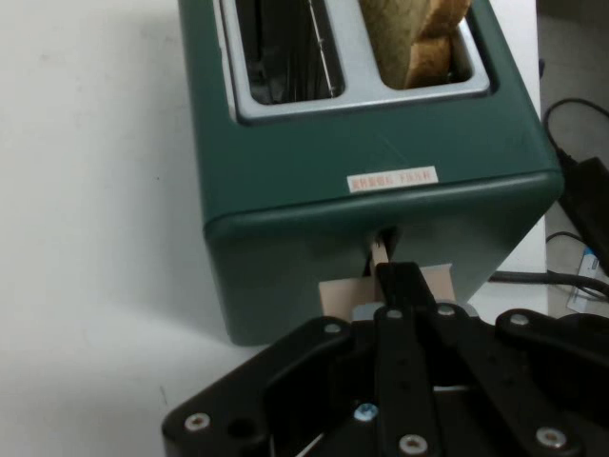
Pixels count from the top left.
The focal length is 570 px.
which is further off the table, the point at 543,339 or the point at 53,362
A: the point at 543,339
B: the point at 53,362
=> A
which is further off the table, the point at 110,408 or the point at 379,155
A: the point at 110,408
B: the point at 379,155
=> B
